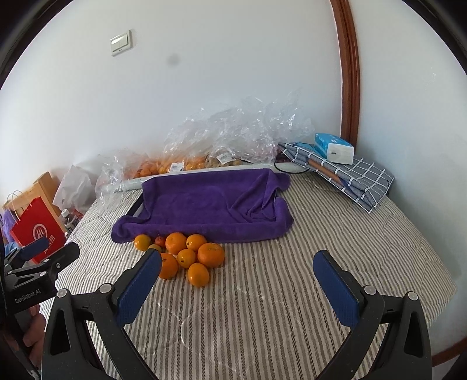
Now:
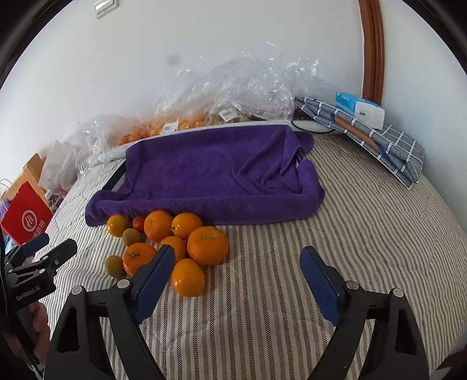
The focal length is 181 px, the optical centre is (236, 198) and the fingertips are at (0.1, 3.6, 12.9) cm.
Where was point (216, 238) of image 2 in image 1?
[217, 249]
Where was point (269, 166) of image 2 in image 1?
[254, 202]
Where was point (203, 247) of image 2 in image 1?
[208, 255]
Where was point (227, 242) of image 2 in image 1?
[224, 253]
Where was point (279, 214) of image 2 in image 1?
[258, 235]
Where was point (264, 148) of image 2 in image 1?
[251, 188]
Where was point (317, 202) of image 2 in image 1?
[285, 227]
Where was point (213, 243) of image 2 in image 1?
[215, 252]
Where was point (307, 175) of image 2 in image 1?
[279, 209]
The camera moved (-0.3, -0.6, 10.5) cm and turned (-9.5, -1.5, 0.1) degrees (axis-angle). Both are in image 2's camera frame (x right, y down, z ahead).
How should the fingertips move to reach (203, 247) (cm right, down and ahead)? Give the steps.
Same point in image 1: (208, 255)
Lens distortion: small
With the camera's turn undone = (208, 255) rotated by (9.5, 1.5, -0.1) degrees = (214, 223)
Disparity in y = 223 - 247 = -24 px
Pixels from centre = 223 - 198 = 25 px
Depth = (focal length * move down - pixels from centre * move ahead) / disparity = (181 * (-0.6) - 25 * 10.5) / (-24) = (-108.6 - 262.5) / (-24) = -371.1 / (-24) = 15.5 cm
Right of the camera = (x - centre x) * depth / focal length = (203 - 236) * 15.5 / 181 = -2.8 cm
Down from the camera = (y - centre y) * depth / focal length = (247 - 198) * 15.5 / 181 = 4.2 cm
Offset = (right, down, depth) - fingertips = (-2.8, 4.2, 15.5) - (0.1, 3.6, 12.9) = (-2.9, 0.6, 2.6) cm
Between the fingers? no
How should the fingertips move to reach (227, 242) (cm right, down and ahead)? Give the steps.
Same point in image 1: (224, 253)
Lens distortion: small
With the camera's turn undone = (224, 253) rotated by (9.5, 1.5, -0.1) degrees = (229, 221)
Disparity in y = 221 - 242 = -21 px
Pixels from centre = 221 - 198 = 23 px
Depth = (focal length * move down - pixels from centre * move ahead) / disparity = (181 * (-0.6) - 23 * 10.5) / (-21) = (-108.6 - 241.5) / (-21) = -350.1 / (-21) = 16.7 cm
Right of the camera = (x - centre x) * depth / focal length = (227 - 236) * 16.7 / 181 = -0.8 cm
Down from the camera = (y - centre y) * depth / focal length = (242 - 198) * 16.7 / 181 = 4.1 cm
Offset = (right, down, depth) - fingertips = (-0.8, 4.1, 16.7) - (0.1, 3.6, 12.9) = (-0.9, 0.5, 3.8) cm
Between the fingers? no
